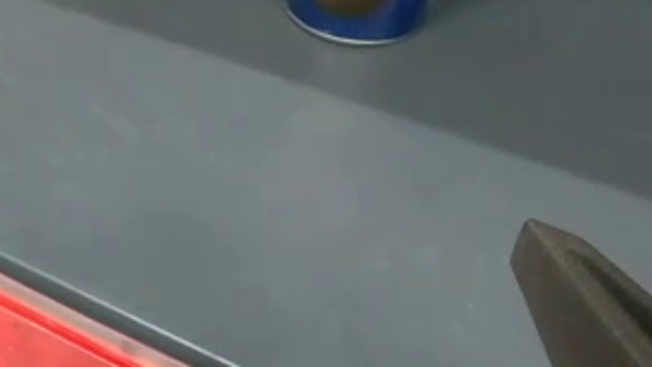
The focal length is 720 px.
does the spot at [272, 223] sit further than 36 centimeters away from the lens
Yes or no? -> no
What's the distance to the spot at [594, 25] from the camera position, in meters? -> It's about 0.378 meters away.
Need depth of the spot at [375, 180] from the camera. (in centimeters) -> Roughly 30.0 centimeters from the viewpoint.
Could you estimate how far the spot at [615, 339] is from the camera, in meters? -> The camera is 0.100 meters from the spot at [615, 339].
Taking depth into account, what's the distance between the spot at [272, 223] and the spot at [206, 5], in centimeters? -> I'd say 13.3 centimeters.
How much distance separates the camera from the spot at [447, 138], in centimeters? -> I'd estimate 32.0 centimeters.
